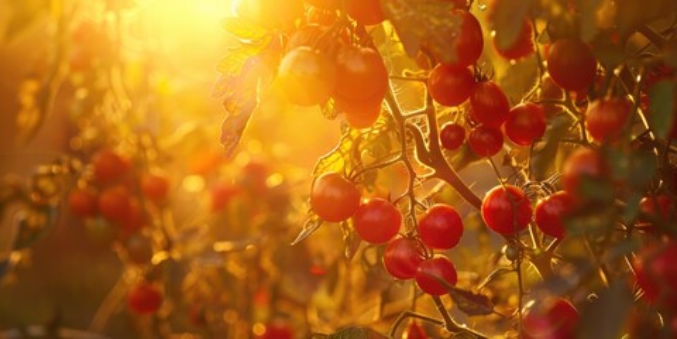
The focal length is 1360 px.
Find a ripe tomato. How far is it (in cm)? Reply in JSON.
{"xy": [306, 76], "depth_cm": 67.0}
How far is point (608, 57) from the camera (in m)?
0.675
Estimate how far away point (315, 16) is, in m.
0.727
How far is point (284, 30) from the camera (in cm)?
71.7
